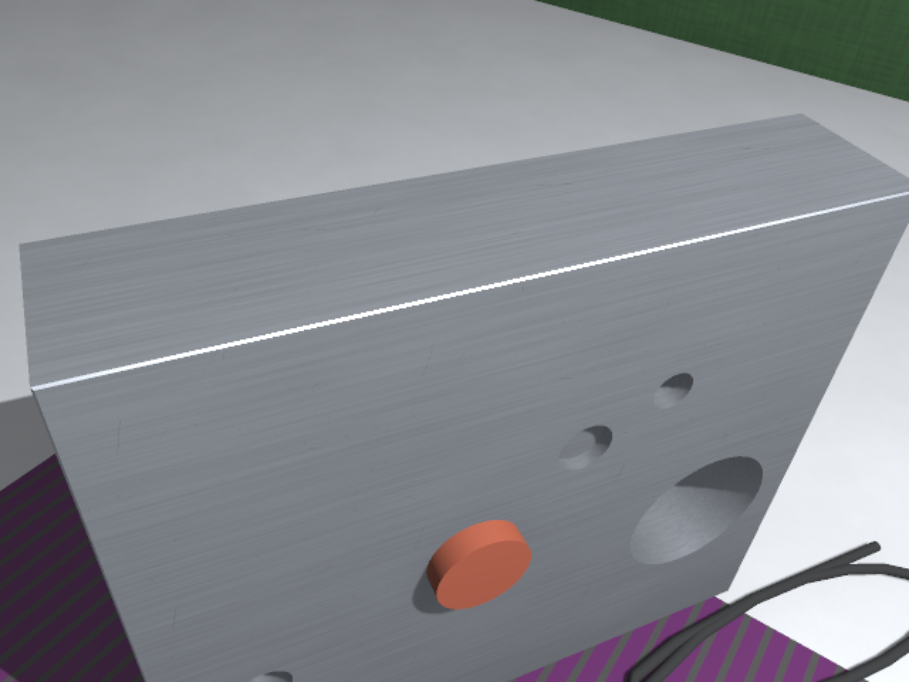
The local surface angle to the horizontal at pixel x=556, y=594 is 90 deg.
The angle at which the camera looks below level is 40 deg.
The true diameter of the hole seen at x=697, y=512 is 2 inches.
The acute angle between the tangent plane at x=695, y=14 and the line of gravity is 0 deg.
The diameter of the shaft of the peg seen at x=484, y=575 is 1 inch.
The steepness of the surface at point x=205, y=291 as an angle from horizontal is 0 deg.
